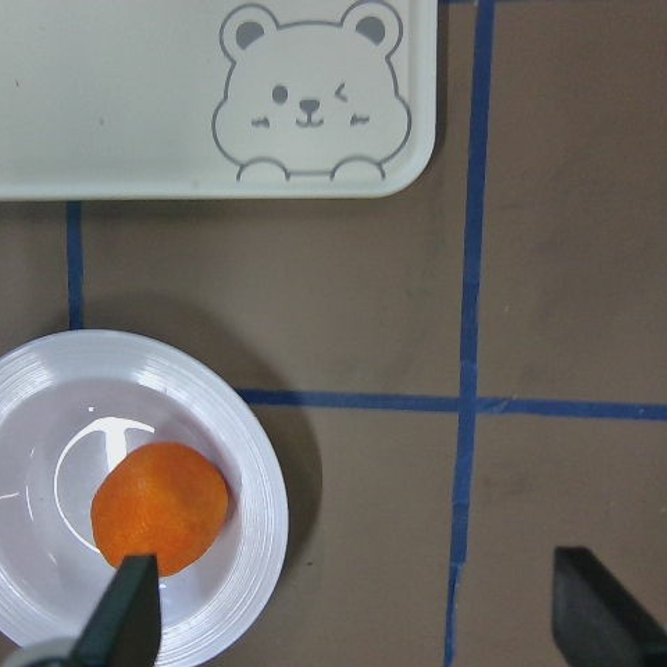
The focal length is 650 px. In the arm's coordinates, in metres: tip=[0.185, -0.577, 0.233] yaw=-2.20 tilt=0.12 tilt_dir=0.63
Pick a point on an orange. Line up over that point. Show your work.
Orange: at (160, 503)
Where the gripper would land: (370, 397)
Gap right in the image ~ -0.117 m
Gap up in the image ~ -0.049 m
Image right, in the arm's axes = (cos(yaw), sin(yaw)) = (cos(-2.20), sin(-2.20)) = (-0.589, -0.808)
Image up, in the arm's axes = (-sin(yaw), cos(yaw)) = (0.808, -0.589)
Move = gap right * image right + gap up * image up = -0.117 * (-0.589, -0.808) + (-0.049) * (0.808, -0.589) = (0.029, 0.123) m
New position = tip + move = (0.185, -0.577) + (0.029, 0.123) = (0.214, -0.454) m
Distance to move = sqrt(0.029**2 + 0.123**2) = 0.126 m
Lined up to begin with (within 0.02 m)? 0.126 >= 0.02, so no
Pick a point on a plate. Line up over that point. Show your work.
Plate: at (38, 431)
Where the gripper would land: (370, 397)
Gap right in the image ~ -0.209 m
Gap up in the image ~ -0.017 m
Image right, in the arm's axes = (cos(yaw), sin(yaw)) = (cos(-2.20), sin(-2.20)) = (-0.589, -0.808)
Image up, in the arm's axes = (-sin(yaw), cos(yaw)) = (0.808, -0.589)
Move = gap right * image right + gap up * image up = -0.209 * (-0.589, -0.808) + (-0.017) * (0.808, -0.589) = (0.109, 0.179) m
New position = tip + move = (0.185, -0.577) + (0.109, 0.179) = (0.294, -0.398) m
Distance to move = sqrt(0.109**2 + 0.179**2) = 0.210 m
Lined up to begin with (within 0.02 m)? 0.210 >= 0.02, so no
